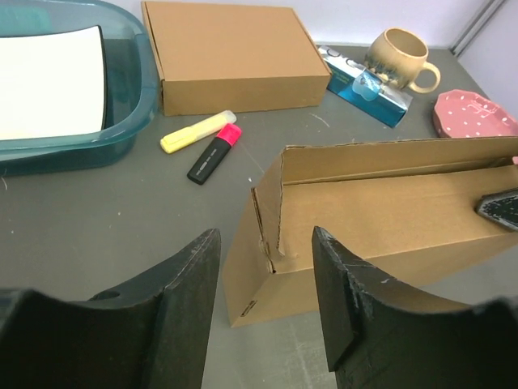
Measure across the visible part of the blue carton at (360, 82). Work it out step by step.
Physical size ~ 6.0 cm
Edge pixels: (349, 101), (368, 70)
Size in pixels = sqrt((368 - 349)**2 + (101 - 70)**2) = 36 px
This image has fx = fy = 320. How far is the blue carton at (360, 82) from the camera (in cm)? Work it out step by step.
Depth = focal length * physical size / size in pixels = 320 * 6.0 / 36 = 53.3 cm
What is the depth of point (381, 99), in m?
0.54
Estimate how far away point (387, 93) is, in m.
0.54
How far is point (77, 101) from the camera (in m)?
0.38
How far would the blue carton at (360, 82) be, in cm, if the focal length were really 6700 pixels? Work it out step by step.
Depth = focal length * physical size / size in pixels = 6700 * 6.0 / 36 = 1116.7 cm
